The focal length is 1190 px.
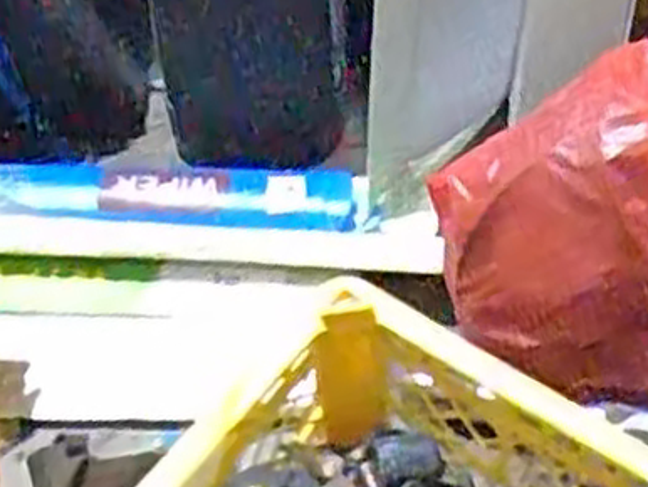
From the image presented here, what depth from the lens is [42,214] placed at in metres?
0.688

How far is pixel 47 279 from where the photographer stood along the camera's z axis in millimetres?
692

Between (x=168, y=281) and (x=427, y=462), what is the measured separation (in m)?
0.204

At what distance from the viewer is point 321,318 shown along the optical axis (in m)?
0.539

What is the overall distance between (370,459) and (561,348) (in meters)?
0.112

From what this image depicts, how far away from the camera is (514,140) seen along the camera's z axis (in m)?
0.569

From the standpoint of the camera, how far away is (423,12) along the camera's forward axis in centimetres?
70.8

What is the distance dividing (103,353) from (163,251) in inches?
2.56

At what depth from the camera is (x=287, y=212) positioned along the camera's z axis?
68.8 cm

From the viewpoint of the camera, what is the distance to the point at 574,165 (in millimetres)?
548

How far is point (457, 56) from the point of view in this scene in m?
0.724

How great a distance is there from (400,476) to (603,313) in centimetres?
12.6

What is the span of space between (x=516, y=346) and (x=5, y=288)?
0.960 feet

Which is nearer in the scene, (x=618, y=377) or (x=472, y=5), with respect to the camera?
(x=618, y=377)

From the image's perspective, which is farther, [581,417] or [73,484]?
[73,484]

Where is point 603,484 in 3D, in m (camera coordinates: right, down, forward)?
(0.119, 0.103, 0.505)

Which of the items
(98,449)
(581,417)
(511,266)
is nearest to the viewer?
(581,417)

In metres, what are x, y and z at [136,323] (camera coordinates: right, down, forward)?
(-0.105, 0.045, 0.687)

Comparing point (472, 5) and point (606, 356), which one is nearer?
point (606, 356)

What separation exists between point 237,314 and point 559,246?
0.192 metres

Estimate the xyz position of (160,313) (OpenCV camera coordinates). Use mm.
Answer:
(-93, 40, 697)

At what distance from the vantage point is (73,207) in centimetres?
70.5

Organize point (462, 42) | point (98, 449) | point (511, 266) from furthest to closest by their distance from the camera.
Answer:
point (462, 42) > point (98, 449) > point (511, 266)
